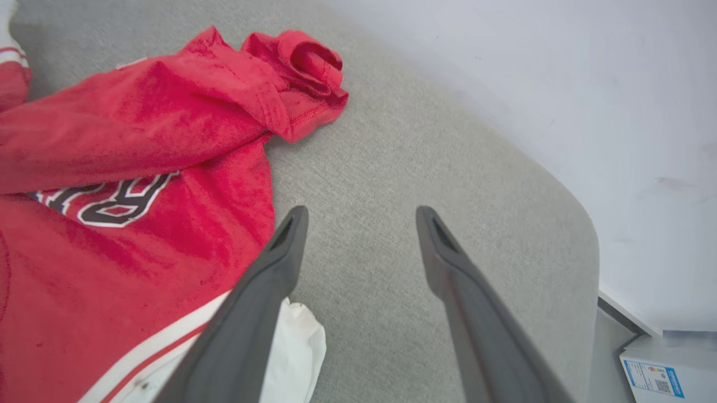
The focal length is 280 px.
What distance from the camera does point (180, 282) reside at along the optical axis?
16.9cm

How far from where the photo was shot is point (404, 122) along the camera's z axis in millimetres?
289

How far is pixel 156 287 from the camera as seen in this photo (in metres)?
0.17

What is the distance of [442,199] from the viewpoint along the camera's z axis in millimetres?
267

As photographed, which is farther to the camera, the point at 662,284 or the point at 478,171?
the point at 662,284

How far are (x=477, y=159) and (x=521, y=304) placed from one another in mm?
157

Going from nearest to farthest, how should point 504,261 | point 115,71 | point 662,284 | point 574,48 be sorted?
point 115,71
point 504,261
point 574,48
point 662,284

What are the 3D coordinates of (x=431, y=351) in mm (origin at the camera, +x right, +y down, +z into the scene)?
(58, 121, 215)

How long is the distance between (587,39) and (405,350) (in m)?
0.43

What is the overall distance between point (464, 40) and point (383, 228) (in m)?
0.35

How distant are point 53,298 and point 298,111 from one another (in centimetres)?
19.4

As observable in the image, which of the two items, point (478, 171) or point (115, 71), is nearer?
point (115, 71)

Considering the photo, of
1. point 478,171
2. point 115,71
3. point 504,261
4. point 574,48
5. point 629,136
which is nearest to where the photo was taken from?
point 115,71

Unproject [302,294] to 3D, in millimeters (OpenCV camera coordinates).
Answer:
(-40, 69, 198)

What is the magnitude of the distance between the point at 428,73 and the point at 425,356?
440 mm

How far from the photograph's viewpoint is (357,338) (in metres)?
0.20

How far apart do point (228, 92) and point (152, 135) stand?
0.05m

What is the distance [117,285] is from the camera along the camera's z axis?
6.29 inches

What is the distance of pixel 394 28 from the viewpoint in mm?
449

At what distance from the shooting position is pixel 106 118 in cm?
16.7

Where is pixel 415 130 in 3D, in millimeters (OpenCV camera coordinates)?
(62, -74, 290)

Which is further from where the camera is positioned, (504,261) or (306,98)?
(504,261)

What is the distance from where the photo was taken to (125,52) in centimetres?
21.4
